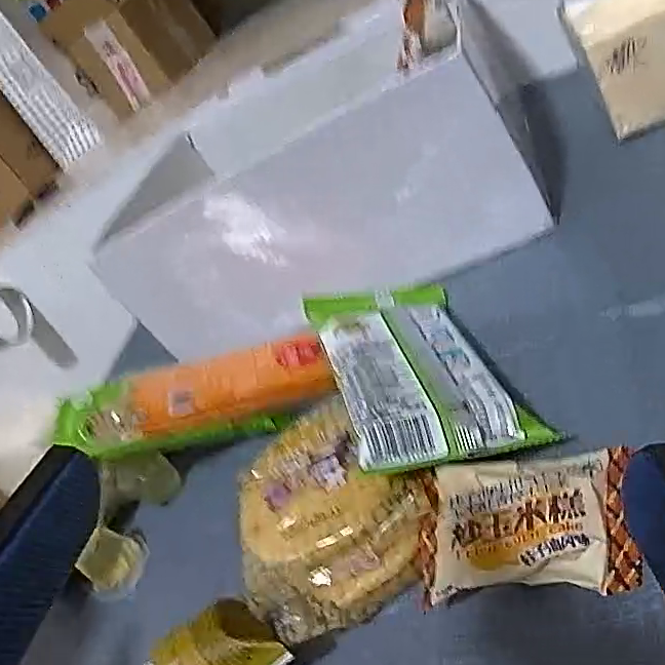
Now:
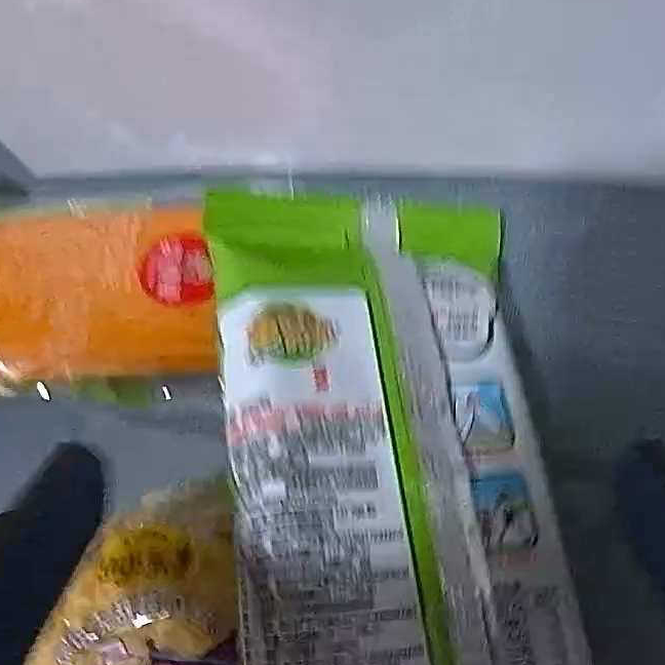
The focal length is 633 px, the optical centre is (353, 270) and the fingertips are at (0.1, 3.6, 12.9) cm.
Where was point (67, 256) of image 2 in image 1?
[236, 363]
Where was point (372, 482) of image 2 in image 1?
[392, 357]
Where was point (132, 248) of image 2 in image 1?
[270, 353]
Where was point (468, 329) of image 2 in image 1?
[427, 316]
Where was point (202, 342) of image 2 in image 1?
[314, 378]
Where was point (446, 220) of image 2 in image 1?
[415, 291]
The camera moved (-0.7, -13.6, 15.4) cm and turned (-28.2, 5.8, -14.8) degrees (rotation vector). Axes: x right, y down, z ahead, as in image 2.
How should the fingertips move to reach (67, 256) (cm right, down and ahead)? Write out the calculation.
Match in image 1: (236, 363)
Lens distortion: large, but it has little effect on this depth
Without the rotation = (236, 363) rotated by (28.2, -5.8, 14.8) degrees = (179, -3)
Shift in y = -3 - 256 = -259 px
Pixels from centre = -3 - 270 = -273 px
Depth = (focal length · move down - pixels from centre · move ahead) / shift = (633 · (-13.6) - (-273) · 15.4) / (-259) = (-8608.8 - (-4204.2)) / (-259) = -4404.6 / (-259) = 17.0 cm
Right of the camera ≈ -8.3 cm
Down from the camera ≈ -0.4 cm
From the fingertips = (right, down, depth) - fingertips = (-8.3, -0.4, 17.0) - (0.1, 3.6, 12.9) = (-8.4, -4.0, 4.1) cm
Between the fingers? no
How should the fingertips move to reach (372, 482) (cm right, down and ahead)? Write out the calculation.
Match in image 1: (392, 357)
Lens distortion: small
Without the rotation = (392, 357) rotated by (28.2, -5.8, 14.8) degrees = (345, 37)
Shift in y = 37 - 482 = -445 px
Pixels from centre = 37 - 270 = -233 px
Depth = (focal length · move down - pixels from centre · move ahead) / shift = (633 · (-13.6) - (-233) · 15.4) / (-445) = (-8608.8 - (-3588.2)) / (-445) = -5020.6 / (-445) = 11.3 cm
Right of the camera ≈ 0.3 cm
Down from the camera ≈ 4.0 cm
From the fingertips = (right, down, depth) - fingertips = (0.3, 4.0, 11.3) - (0.1, 3.6, 12.9) = (0.2, 0.4, -1.6) cm
Between the fingers? yes
